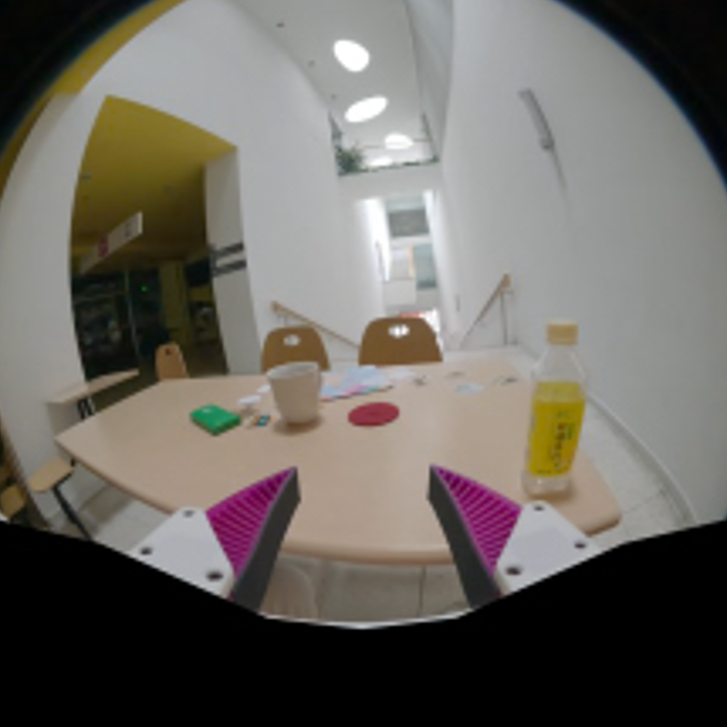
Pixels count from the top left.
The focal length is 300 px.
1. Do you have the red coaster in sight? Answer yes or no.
Yes
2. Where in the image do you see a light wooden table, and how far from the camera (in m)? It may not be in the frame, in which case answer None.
(356, 458), 0.4 meters
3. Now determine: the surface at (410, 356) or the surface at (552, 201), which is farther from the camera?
That's the surface at (552, 201).
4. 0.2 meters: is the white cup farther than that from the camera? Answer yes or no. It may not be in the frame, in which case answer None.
Yes
